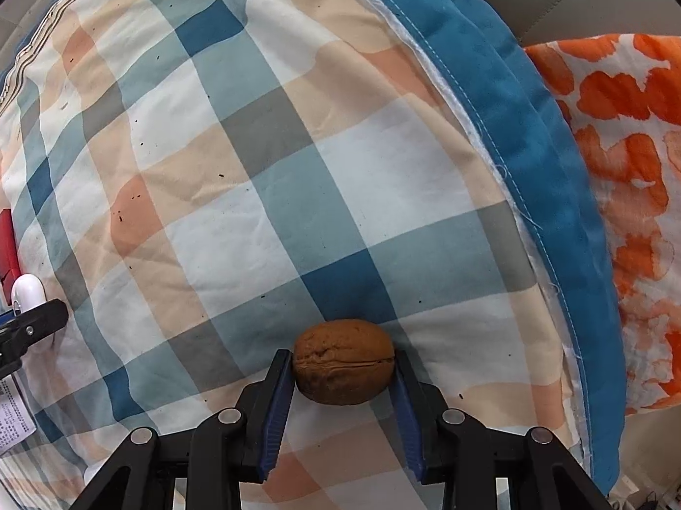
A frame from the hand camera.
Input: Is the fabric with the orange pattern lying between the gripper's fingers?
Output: No, it's off to the right.
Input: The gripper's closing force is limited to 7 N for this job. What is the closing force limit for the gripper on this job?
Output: The closing force limit is 7 N.
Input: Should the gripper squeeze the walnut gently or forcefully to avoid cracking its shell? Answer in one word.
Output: Gently
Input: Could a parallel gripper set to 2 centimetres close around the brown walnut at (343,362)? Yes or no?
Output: No
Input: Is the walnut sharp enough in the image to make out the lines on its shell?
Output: Yes, the walnut is in clear enough focus to see the lines on its shell.
